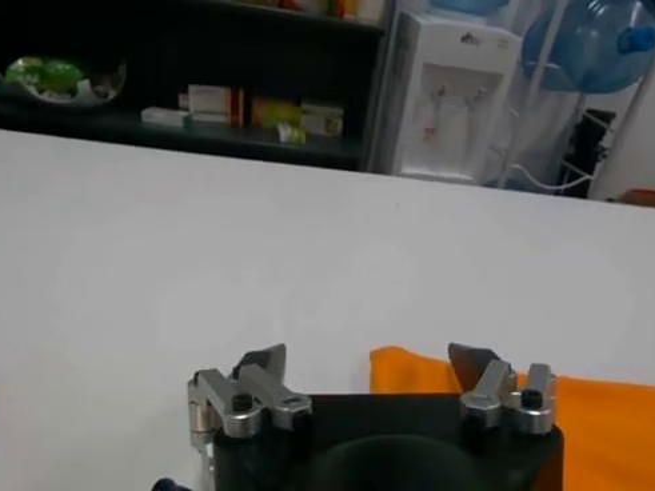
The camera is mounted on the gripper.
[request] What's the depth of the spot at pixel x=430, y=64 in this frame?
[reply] Somewhere near 47.2 inches.
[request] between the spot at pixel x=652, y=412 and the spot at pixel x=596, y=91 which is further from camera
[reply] My answer is the spot at pixel x=596, y=91.
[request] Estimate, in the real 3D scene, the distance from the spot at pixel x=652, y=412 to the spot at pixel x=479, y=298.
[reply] Looks like 4.5 inches.
